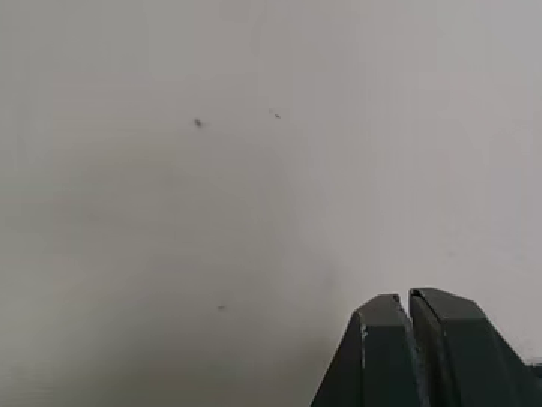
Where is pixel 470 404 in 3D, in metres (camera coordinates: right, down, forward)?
(0.022, 0.022, 0.062)

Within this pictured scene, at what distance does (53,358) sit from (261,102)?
8.2 cm

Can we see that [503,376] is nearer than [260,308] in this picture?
Yes

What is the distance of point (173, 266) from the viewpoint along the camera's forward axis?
12.2 cm

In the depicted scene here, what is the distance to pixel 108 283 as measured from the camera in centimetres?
11.4

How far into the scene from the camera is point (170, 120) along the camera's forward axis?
13.9 cm

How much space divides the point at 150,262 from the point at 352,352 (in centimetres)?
5.6

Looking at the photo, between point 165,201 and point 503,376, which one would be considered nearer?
point 503,376

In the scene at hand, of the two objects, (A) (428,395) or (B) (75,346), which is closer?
(A) (428,395)

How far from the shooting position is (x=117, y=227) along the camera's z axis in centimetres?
12.0

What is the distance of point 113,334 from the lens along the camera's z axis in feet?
0.361

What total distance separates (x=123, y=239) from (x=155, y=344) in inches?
0.85

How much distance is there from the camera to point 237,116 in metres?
0.151

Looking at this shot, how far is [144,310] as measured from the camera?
0.377 feet

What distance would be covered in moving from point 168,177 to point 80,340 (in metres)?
0.040

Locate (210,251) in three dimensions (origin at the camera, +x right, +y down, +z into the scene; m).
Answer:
(-0.012, 0.010, 0.129)

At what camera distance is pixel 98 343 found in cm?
10.8

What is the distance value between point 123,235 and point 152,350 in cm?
2.3

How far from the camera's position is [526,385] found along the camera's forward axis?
6.7 centimetres

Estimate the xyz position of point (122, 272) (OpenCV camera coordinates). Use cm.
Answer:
(-2.8, 1.3, 11.6)
